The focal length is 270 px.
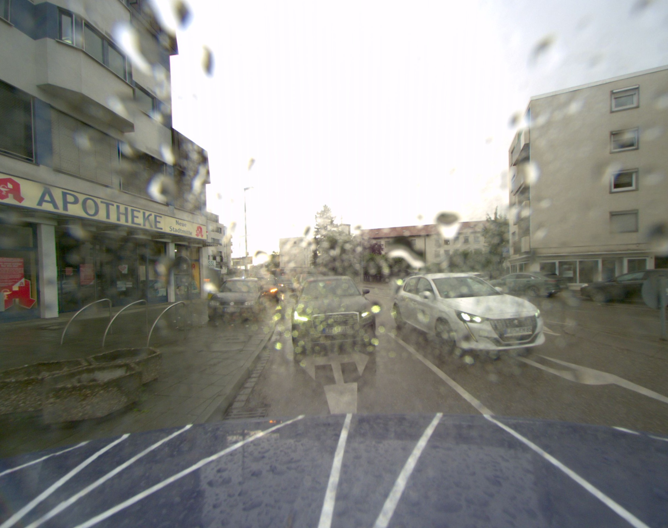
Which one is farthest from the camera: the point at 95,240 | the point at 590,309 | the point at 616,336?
the point at 95,240

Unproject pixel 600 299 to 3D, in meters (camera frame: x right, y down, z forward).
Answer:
(12.31, 1.64, 11.47)

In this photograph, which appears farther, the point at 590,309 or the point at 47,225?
the point at 590,309

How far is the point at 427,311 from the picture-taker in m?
5.40

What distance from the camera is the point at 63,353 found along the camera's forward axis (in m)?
5.75

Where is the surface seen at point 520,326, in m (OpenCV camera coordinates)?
(3.01, 1.01, 4.06)

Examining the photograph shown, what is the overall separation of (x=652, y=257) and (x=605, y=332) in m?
18.1

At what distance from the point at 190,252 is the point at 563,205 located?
2551 cm

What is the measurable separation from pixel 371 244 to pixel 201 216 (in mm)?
39179

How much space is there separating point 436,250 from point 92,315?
54311 millimetres

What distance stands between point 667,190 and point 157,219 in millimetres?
30172

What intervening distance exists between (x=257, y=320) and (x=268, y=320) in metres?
0.99

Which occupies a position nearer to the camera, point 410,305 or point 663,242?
point 410,305

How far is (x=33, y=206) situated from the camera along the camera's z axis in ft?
29.0

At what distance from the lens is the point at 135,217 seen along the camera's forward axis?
12.1 metres

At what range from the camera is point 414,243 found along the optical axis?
188ft

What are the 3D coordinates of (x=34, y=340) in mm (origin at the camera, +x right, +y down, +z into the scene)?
(-7238, 1884, 6878)

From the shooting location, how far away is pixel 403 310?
6626 mm

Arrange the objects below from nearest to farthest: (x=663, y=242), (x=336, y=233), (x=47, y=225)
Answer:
(x=47, y=225) → (x=663, y=242) → (x=336, y=233)

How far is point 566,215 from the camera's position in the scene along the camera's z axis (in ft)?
61.0

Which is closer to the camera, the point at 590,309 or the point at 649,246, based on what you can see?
the point at 590,309

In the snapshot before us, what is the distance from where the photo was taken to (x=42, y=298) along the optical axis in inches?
357

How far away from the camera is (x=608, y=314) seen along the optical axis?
885cm
